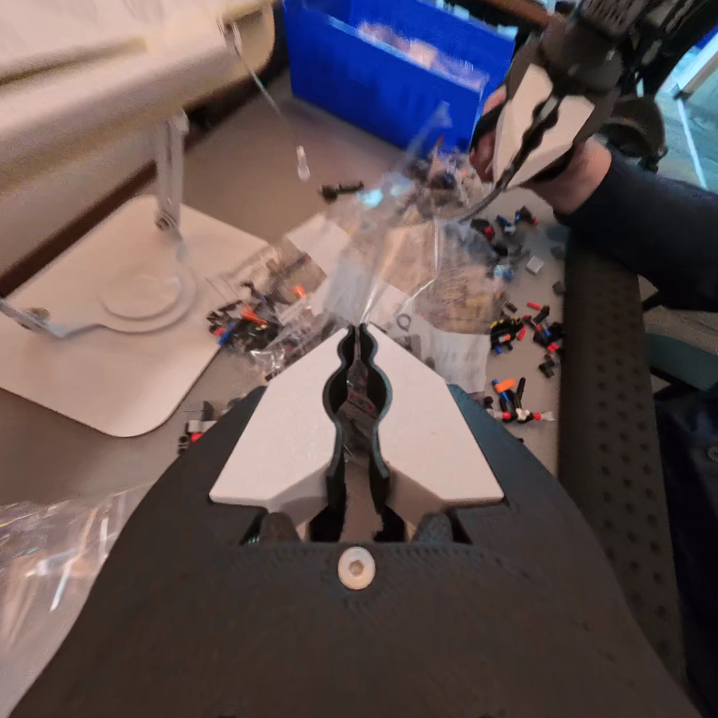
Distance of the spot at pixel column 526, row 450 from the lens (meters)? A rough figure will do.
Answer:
0.07 m
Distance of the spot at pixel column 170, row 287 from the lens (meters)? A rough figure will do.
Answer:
0.27 m
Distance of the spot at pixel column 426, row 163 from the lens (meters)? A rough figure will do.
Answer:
0.43 m
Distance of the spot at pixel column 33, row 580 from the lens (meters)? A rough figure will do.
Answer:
0.18 m
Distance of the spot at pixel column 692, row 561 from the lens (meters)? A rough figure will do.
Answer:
0.31 m
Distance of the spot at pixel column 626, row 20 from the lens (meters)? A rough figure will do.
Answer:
0.23 m
